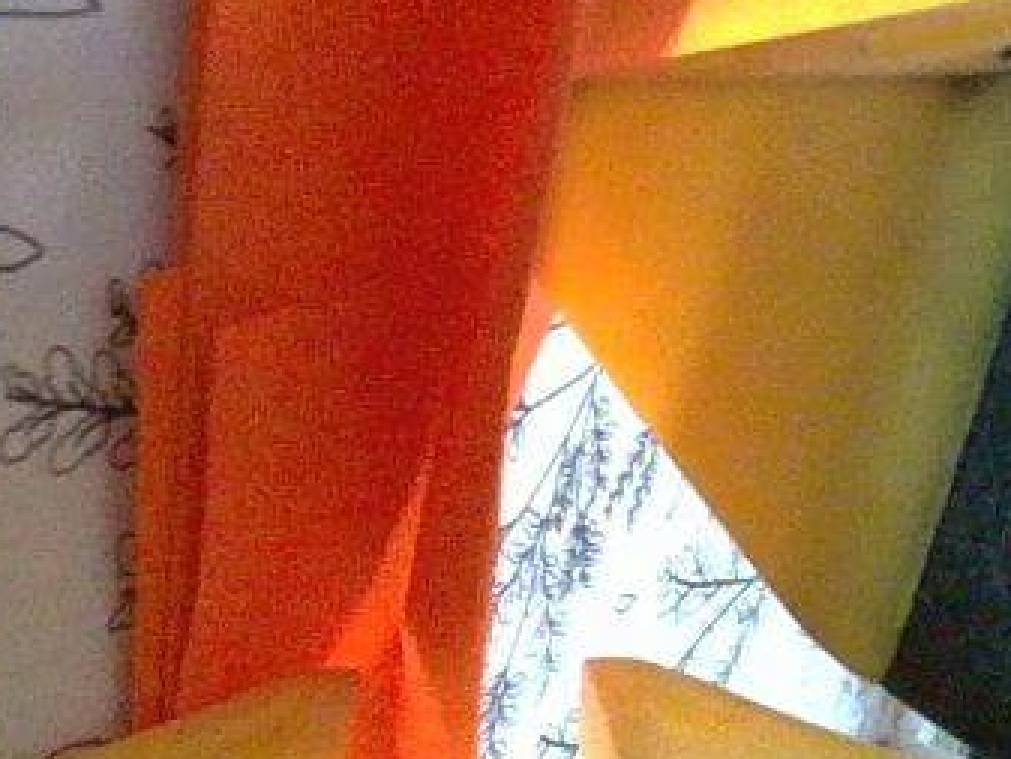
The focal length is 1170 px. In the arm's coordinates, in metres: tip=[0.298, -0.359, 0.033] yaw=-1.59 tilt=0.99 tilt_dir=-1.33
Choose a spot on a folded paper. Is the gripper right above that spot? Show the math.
Folded paper: at (385, 112)
Spot straight below the gripper: (437, 706)
Offset right in the picture ~ 0.003 m
Offset up in the picture ~ 0.048 m
Picture right, in the arm's axes = (cos(yaw), sin(yaw)) = (cos(-1.59), sin(-1.59)) = (-0.019, -1.000)
Picture up, in the arm's axes = (-sin(yaw), cos(yaw)) = (1.000, -0.019)
Move = offset right * picture right + offset up * picture up = 0.003 * (-0.019, -1.000) + 0.048 * (1.000, -0.019) = (0.048, -0.004) m
Target = tip + move = (0.298, -0.359) + (0.048, -0.004) = (0.346, -0.363) m
Distance to move = sqrt(0.048**2 + (-0.004)**2) = 0.048 m
Lined up (within 0.02 m)? 0.048 >= 0.02, so no
